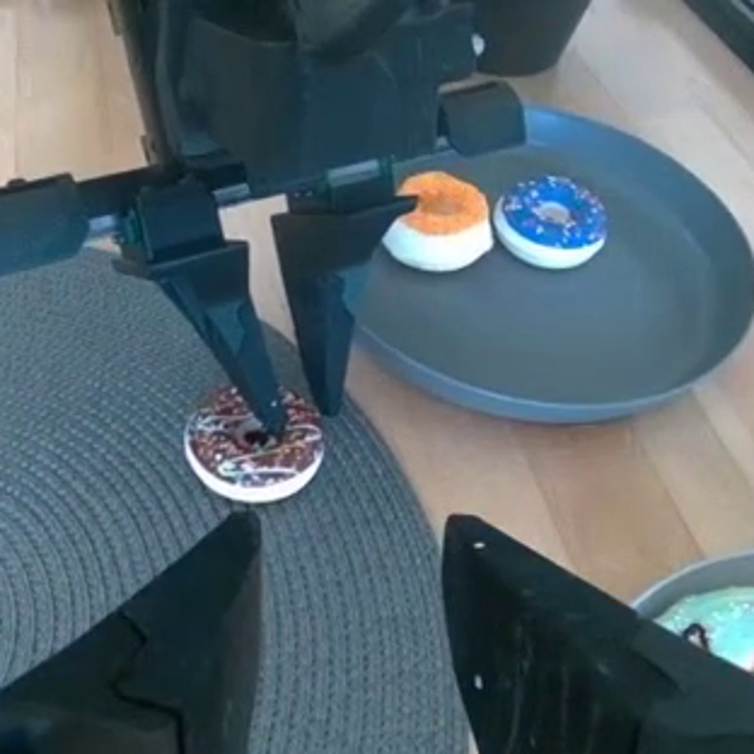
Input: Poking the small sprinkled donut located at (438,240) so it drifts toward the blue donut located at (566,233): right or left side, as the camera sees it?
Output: Left.
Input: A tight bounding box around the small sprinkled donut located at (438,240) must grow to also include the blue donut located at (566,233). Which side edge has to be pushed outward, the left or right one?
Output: Right.
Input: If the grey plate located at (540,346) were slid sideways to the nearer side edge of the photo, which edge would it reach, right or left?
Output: Right.
